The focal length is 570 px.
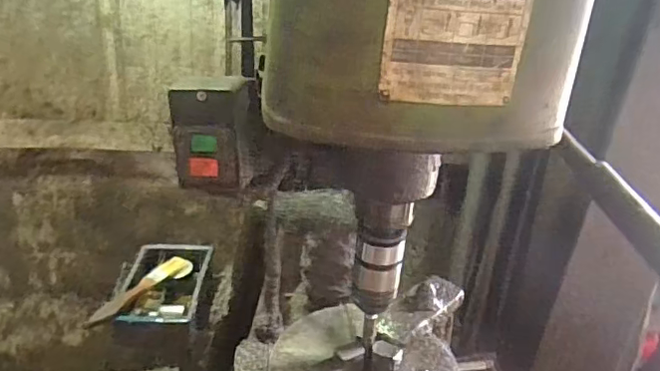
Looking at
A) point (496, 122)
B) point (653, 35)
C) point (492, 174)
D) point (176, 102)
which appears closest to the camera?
point (496, 122)

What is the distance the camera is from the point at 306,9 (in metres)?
0.342

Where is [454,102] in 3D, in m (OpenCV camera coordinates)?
(0.077, -0.052, 0.353)

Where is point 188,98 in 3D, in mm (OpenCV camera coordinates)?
(-113, -70, 455)

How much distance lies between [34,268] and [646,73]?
149.0 centimetres

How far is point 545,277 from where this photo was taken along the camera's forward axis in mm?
1512

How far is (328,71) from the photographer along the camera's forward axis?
13.83 inches

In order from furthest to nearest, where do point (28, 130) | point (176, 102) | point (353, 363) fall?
1. point (28, 130)
2. point (353, 363)
3. point (176, 102)

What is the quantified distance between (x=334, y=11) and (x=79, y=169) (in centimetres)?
123.4

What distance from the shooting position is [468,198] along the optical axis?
144.7cm

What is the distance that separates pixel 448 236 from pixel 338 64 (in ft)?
4.176

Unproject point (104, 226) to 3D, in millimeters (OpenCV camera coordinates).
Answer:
(-603, 110, 1514)

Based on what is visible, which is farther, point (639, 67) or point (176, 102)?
point (639, 67)

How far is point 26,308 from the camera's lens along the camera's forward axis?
1585 millimetres

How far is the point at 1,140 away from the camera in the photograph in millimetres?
1242

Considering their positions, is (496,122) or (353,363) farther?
(353,363)

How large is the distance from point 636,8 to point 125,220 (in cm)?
127.1

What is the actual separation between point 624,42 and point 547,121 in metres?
0.779

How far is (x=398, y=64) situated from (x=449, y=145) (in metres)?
0.066

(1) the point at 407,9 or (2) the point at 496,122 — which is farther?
(2) the point at 496,122

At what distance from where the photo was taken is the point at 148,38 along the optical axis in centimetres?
126.9

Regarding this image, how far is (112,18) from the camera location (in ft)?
4.003

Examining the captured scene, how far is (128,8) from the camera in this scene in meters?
1.223
